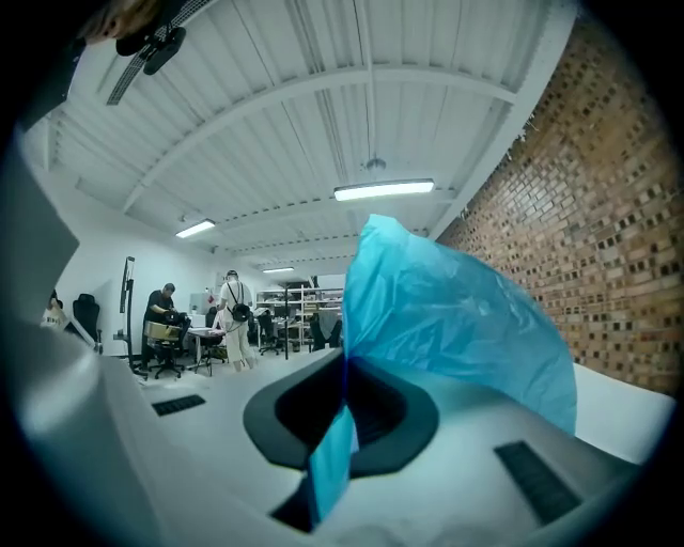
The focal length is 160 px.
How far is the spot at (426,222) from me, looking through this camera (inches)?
121.3
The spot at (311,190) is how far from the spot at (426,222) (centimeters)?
236.3
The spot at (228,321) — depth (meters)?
2.066
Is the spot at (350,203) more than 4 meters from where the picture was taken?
no
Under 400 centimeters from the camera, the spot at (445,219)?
yes
